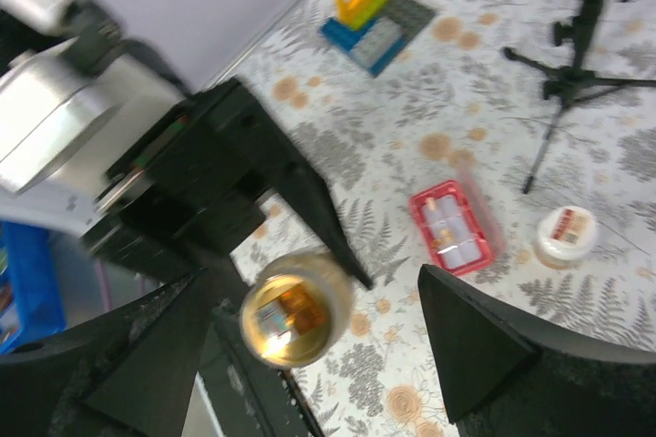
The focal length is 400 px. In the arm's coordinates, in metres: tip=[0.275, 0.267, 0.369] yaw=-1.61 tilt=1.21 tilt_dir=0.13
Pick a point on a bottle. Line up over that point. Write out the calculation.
Bottle: at (299, 300)
Where the gripper would land: (334, 278)
Offset right in the picture ≈ -0.012 m
Offset up in the picture ≈ -0.009 m
Picture right, in the arm's axes = (cos(yaw), sin(yaw)) = (cos(-1.61), sin(-1.61)) = (-0.039, -0.999)
Picture up, in the arm's axes = (-sin(yaw), cos(yaw)) = (0.999, -0.039)
Move = offset right × picture right + offset up × picture up = -0.012 × (-0.039, -0.999) + (-0.009) × (0.999, -0.039) = (-0.009, 0.012) m
Target = tip + move = (0.275, 0.267) + (-0.009, 0.012) = (0.266, 0.279) m
Distance to move = √((-0.009)² + 0.012²) = 0.015 m
Lined up before moving (within 0.02 m)? 0.015 < 0.02, so yes
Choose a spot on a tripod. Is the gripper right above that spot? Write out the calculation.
Tripod: at (570, 79)
Where the gripper would land: (334, 278)
Offset right in the picture ≈ 0.156 m
Offset up in the picture ≈ 0.233 m
Picture right, in the arm's axes = (cos(yaw), sin(yaw)) = (cos(-1.61), sin(-1.61)) = (-0.039, -0.999)
Picture up, in the arm's axes = (-sin(yaw), cos(yaw)) = (0.999, -0.039)
Move = offset right × picture right + offset up × picture up = 0.156 × (-0.039, -0.999) + 0.233 × (0.999, -0.039) = (0.227, -0.165) m
Target = tip + move = (0.275, 0.267) + (0.227, -0.165) = (0.502, 0.102) m
Distance to move = √(0.227² + (-0.165)²) = 0.281 m
Lined up (within 0.02 m)? 0.281 ≥ 0.02, so no
